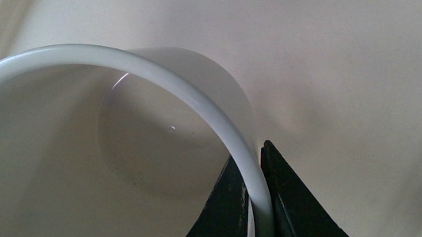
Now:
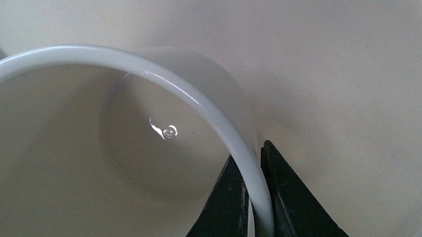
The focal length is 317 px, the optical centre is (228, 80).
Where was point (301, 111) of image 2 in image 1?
[292, 75]
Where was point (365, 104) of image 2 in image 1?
[348, 48]
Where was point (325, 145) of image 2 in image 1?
[325, 97]
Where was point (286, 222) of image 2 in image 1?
on the gripper
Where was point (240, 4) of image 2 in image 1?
[207, 3]
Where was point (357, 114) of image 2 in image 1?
[344, 60]
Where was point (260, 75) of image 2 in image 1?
[245, 57]
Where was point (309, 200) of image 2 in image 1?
on the gripper
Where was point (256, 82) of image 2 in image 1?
[244, 64]
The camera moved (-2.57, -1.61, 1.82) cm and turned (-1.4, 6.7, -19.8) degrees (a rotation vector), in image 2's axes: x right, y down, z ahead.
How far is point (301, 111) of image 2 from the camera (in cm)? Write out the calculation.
Match in image 1: (292, 75)
Lens distortion: small
With the camera's turn undone = (292, 75) rotated by (1.4, -6.7, 19.8) degrees = (254, 83)
Parallax in x = 254 - 301 = -47 px
Pixels from centre = 254 - 228 = 26 px
Depth = (focal length · move right - pixels from centre · move ahead) / parallax = (317 · (-2.57) - 26 · 1.82) / (-47) = (-814.69 - 47.32) / (-47) = -862.01 / (-47) = 18.3 cm
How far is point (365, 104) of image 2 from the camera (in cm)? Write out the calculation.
Match in image 1: (348, 48)
Lens distortion: small
With the camera's turn undone = (348, 48) rotated by (1.4, -6.7, 19.8) degrees = (313, 77)
Parallax in x = 313 - 365 = -52 px
Pixels from centre = 313 - 228 = 85 px
Depth = (focal length · move right - pixels from centre · move ahead) / parallax = (317 · (-2.57) - 85 · 1.82) / (-52) = (-814.69 - 154.7) / (-52) = -969.39 / (-52) = 18.6 cm
